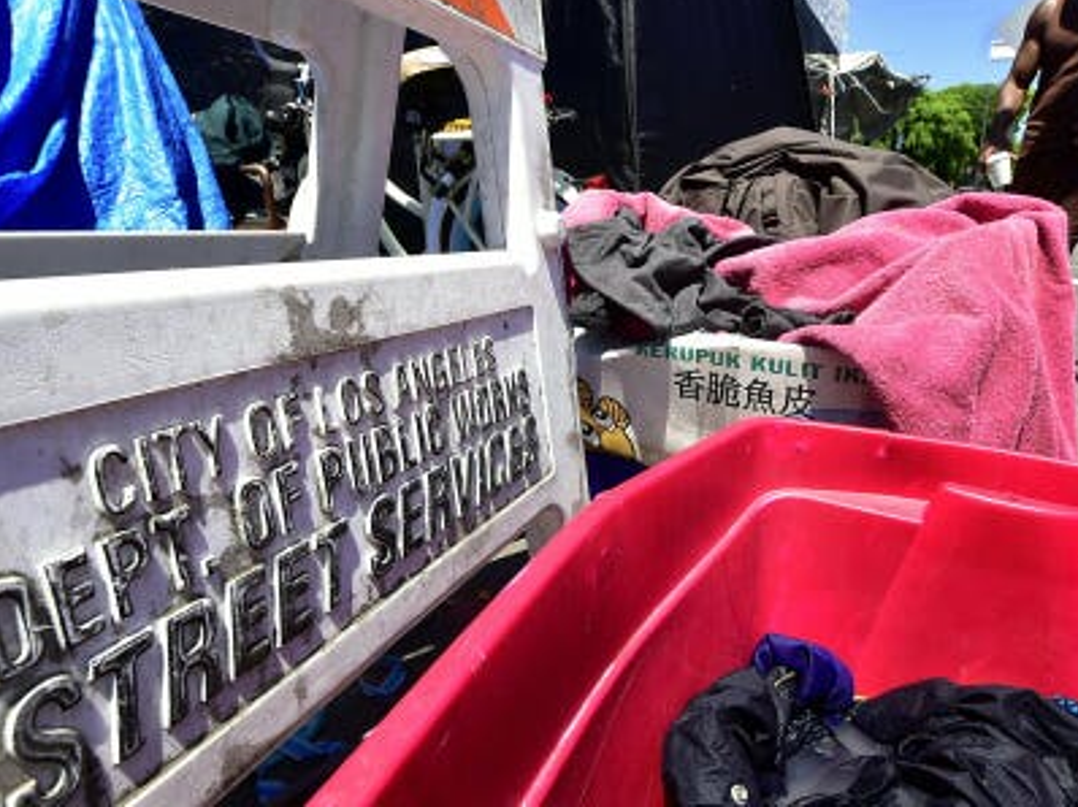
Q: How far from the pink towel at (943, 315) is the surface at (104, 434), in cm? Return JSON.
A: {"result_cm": 81.6}
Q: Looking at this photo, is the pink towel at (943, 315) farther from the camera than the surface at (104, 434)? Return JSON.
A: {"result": true}
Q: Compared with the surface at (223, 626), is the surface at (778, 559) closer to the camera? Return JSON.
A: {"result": false}
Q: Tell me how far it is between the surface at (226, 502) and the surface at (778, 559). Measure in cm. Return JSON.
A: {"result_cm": 52.9}
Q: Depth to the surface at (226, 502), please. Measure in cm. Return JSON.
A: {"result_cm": 62.4}
